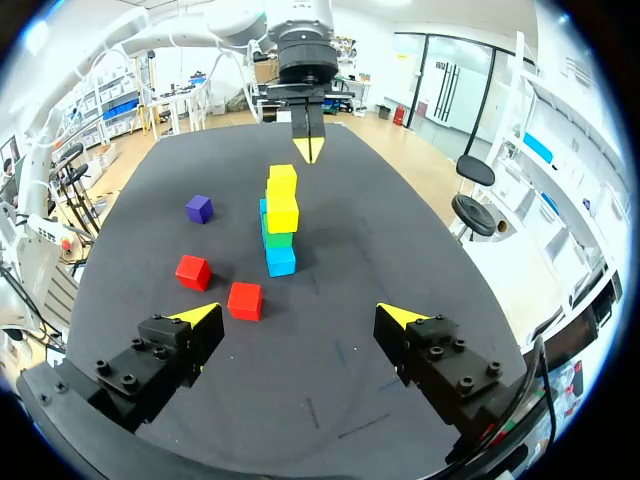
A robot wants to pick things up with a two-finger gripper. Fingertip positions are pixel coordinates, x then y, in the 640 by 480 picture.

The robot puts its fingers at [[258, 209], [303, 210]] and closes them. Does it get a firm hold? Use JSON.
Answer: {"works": true}

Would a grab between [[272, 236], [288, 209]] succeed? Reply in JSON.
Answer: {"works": false, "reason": "finger_hits_object"}

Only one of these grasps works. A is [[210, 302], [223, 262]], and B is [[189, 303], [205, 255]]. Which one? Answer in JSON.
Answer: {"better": "B", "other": "slips"}

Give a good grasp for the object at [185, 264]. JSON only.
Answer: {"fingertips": [[175, 269], [219, 286]]}

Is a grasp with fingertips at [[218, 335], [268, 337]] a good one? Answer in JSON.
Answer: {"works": false, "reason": "misses"}

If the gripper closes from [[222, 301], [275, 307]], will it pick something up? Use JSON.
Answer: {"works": true}

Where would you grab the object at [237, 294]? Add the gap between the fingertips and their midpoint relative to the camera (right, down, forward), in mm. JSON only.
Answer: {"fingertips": [[225, 302], [271, 308]], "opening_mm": 52, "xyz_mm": [-64, 79, 214]}

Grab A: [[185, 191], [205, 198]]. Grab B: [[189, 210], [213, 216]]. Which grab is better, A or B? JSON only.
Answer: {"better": "B", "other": "misses"}

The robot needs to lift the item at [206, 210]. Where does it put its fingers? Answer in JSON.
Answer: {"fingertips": [[191, 230], [215, 199]]}

